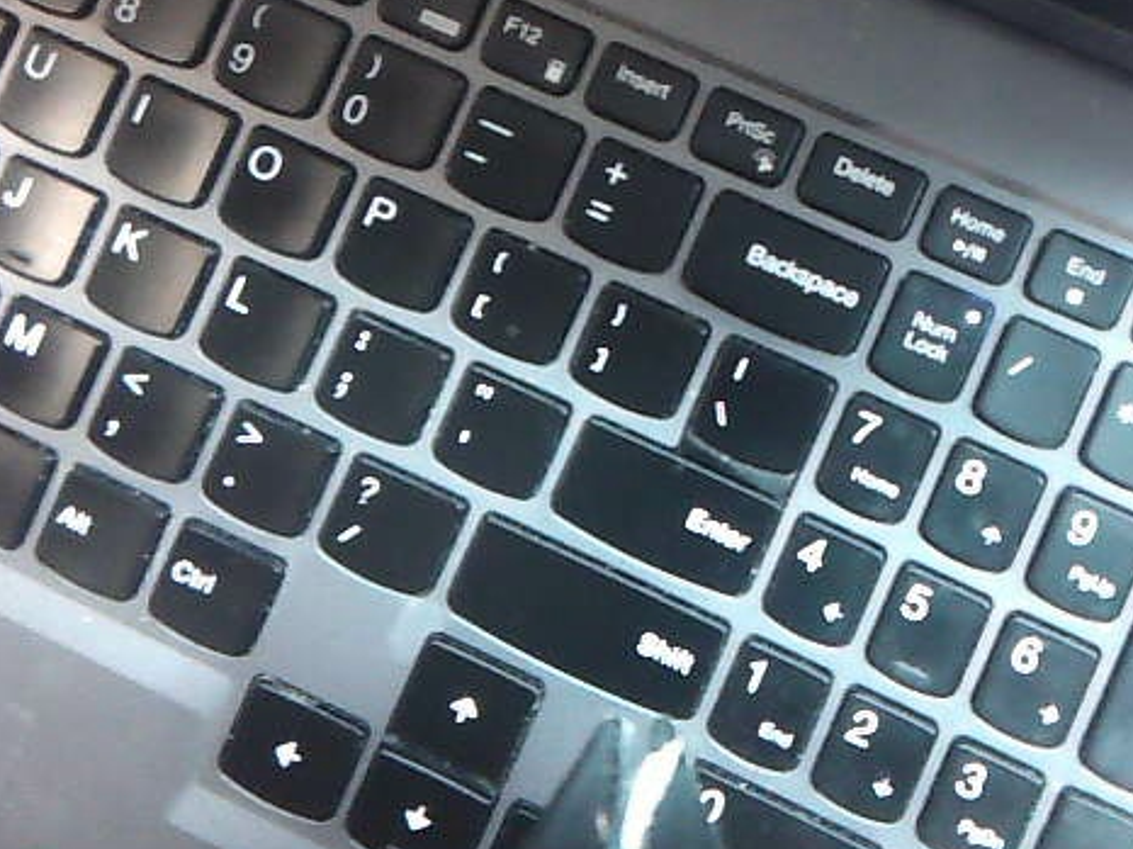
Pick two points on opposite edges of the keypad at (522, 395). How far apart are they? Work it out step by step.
Real span: about 12.2 cm
Edge pixels: (338, 831), (670, 49)
Span in the image = sqrt((670 - 338)^2 + (831 - 49)^2) = 850 px
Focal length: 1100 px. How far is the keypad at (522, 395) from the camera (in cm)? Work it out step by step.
Depth = focal length * real span / span in the image = 1100 * 12.2 / 850 = 15.8 cm
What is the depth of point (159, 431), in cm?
16.3
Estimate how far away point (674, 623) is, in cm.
15.7
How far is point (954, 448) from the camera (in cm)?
15.5
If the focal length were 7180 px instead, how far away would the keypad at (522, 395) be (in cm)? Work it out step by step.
Depth = focal length * real span / span in the image = 7180 * 12.2 / 850 = 103.1 cm
